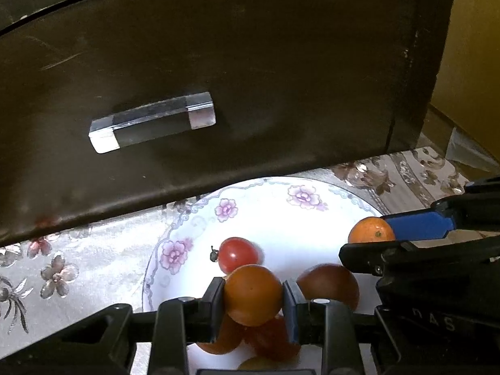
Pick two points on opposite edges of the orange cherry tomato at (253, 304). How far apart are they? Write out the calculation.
Actual span ≈ 3.0 cm
Edge pixels: (253, 264), (253, 327)
Span in pixels = 327 - 264 = 63 px
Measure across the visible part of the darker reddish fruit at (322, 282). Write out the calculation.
Actual span ≈ 3.8 cm
Edge pixels: (298, 277), (359, 290)
Span in pixels = √((359 - 298)² + (290 - 277)²) = 62 px
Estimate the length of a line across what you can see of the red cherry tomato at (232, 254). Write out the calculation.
Actual span ≈ 2.9 cm
Edge pixels: (217, 259), (257, 247)
Span in pixels = √((257 - 217)² + (259 - 247)²) = 42 px
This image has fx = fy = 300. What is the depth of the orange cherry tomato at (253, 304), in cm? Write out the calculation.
Distance from the camera = focal length · actual span / span in pixels = 300 · 3.0 / 63 = 14.3 cm
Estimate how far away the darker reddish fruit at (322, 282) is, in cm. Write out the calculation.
Distance from the camera = focal length · actual span / span in pixels = 300 · 3.8 / 62 = 18.4 cm
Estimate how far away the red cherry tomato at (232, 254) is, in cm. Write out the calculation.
Distance from the camera = focal length · actual span / span in pixels = 300 · 2.9 / 42 = 20.7 cm
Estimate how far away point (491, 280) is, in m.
0.07
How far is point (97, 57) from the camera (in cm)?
15.6
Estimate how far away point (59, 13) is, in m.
0.12
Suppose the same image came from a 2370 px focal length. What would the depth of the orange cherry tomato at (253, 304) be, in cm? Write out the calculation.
Distance from the camera = focal length · actual span / span in pixels = 2370 · 3.0 / 63 = 112.9 cm
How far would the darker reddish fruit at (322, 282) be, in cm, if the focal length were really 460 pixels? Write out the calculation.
Distance from the camera = focal length · actual span / span in pixels = 460 · 3.8 / 62 = 28.2 cm
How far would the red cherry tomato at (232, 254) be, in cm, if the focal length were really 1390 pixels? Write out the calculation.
Distance from the camera = focal length · actual span / span in pixels = 1390 · 2.9 / 42 = 96.0 cm
